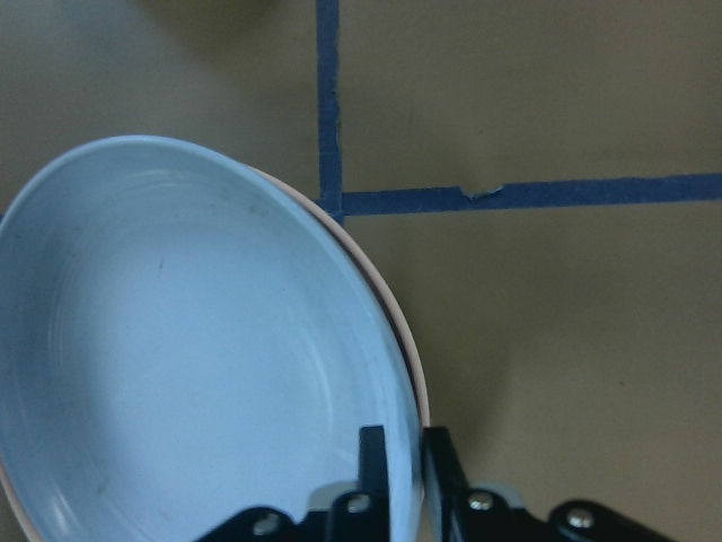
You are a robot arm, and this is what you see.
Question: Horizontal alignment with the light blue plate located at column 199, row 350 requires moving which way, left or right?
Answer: Looks like left.

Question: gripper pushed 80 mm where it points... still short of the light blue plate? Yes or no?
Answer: No

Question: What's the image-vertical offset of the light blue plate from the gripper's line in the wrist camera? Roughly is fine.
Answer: Roughly 26 mm up.

